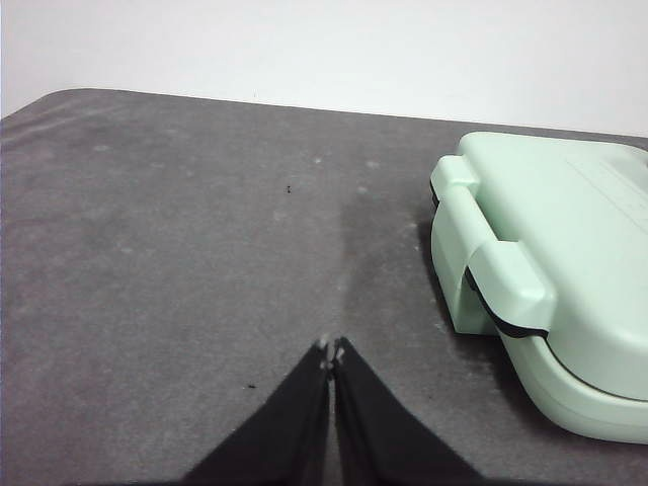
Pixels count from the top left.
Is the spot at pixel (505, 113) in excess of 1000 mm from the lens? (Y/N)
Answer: N.
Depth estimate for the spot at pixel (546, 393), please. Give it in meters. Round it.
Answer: Roughly 0.22 m.
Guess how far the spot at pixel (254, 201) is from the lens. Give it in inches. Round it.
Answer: Roughly 17 in.
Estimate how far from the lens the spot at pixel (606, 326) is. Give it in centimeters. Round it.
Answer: Roughly 19 cm.
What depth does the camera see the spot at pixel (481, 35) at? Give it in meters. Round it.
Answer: Roughly 0.65 m.
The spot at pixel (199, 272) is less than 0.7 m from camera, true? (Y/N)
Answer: Y.
